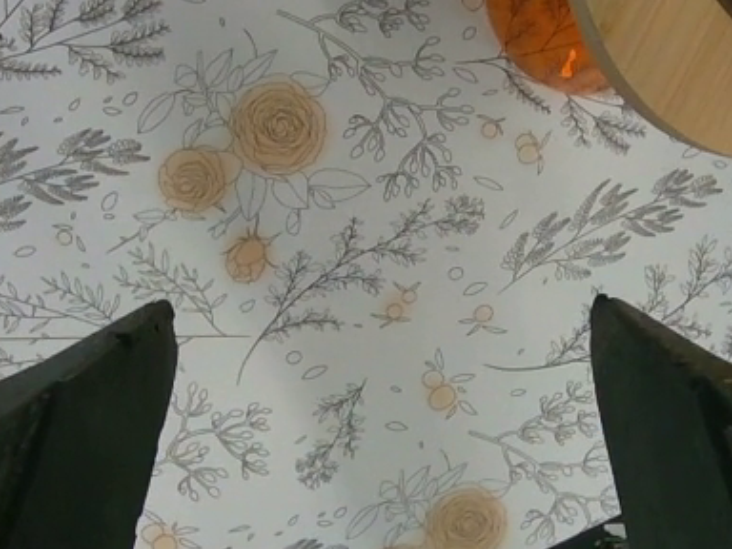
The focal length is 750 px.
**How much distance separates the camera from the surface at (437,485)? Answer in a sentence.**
Along the camera's viewing axis, the surface at (437,485) is 350 millimeters out.

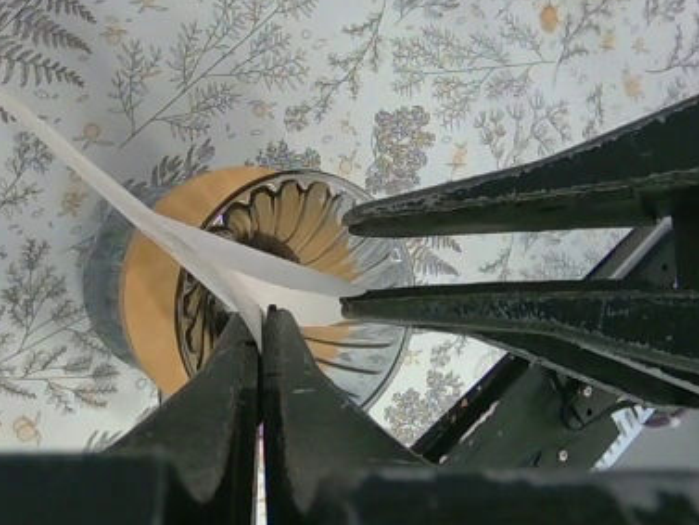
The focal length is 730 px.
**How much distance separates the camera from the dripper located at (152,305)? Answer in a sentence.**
Along the camera's viewing axis, the dripper located at (152,305) is 317 millimeters out.

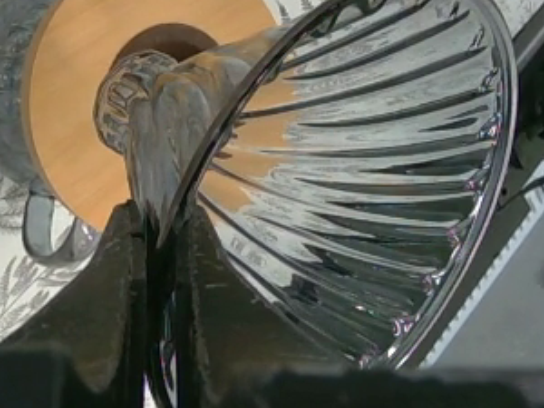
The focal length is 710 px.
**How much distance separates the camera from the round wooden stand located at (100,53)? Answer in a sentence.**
Along the camera's viewing axis, the round wooden stand located at (100,53) is 259 millimeters out.

